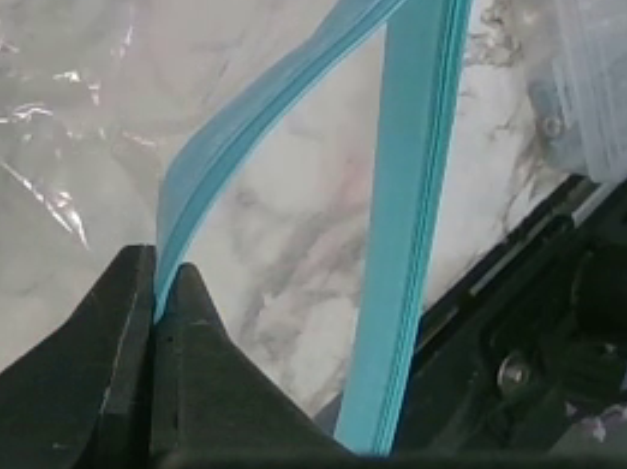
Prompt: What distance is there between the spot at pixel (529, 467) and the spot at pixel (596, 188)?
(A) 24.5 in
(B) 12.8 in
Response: A

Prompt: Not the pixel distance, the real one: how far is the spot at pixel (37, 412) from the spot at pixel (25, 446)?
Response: 0.3 in

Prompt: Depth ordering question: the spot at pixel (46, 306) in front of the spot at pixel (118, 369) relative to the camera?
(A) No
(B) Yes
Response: A

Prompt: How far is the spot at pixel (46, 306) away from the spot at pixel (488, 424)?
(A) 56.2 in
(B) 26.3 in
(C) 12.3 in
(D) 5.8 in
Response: C

